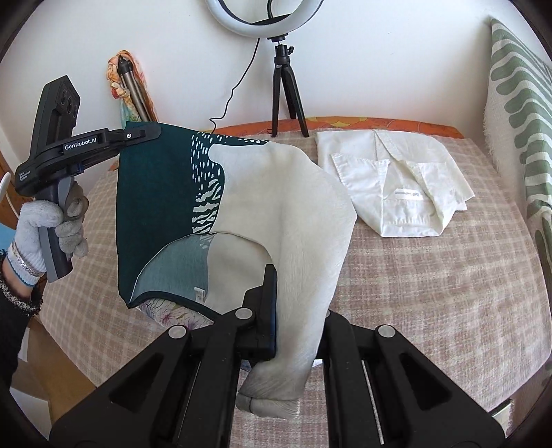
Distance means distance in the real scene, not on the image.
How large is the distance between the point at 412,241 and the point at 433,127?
39.7 centimetres

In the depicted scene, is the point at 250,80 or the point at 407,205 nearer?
the point at 407,205

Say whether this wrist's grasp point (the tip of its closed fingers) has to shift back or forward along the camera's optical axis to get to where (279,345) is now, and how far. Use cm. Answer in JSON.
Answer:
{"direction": "back", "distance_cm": 5.8}

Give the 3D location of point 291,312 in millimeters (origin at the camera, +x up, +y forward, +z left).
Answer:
(-39, 83, -6)

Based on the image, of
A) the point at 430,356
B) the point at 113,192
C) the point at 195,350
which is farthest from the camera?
the point at 113,192

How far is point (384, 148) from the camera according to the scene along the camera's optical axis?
0.320m

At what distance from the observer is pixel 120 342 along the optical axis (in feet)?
0.650

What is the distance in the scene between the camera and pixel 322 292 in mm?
86

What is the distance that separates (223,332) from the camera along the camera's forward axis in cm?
6.7

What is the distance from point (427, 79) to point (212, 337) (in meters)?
0.584

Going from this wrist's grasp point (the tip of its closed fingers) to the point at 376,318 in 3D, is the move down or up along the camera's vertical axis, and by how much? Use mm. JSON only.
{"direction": "down", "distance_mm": 72}

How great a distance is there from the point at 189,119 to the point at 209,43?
21.7cm

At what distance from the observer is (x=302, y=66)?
1.206 ft

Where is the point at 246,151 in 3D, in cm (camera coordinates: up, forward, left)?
(5.7, 17.6, 2.6)

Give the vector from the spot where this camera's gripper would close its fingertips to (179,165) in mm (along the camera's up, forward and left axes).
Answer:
(85, 51, 93)

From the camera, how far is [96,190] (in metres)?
0.506

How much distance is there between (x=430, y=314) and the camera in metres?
0.177

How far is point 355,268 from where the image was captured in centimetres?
23.4

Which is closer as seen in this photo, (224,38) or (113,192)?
(224,38)

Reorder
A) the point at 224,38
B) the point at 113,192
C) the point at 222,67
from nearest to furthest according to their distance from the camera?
the point at 224,38 < the point at 222,67 < the point at 113,192

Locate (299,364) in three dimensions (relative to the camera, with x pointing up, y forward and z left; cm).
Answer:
(-5.4, 6.4, -0.8)

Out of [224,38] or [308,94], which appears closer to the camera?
[224,38]

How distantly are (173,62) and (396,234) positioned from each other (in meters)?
0.563

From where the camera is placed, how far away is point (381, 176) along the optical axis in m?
0.275

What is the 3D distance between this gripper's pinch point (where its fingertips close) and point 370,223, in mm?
162

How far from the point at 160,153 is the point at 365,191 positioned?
243 mm

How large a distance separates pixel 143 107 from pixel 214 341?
57.2 centimetres
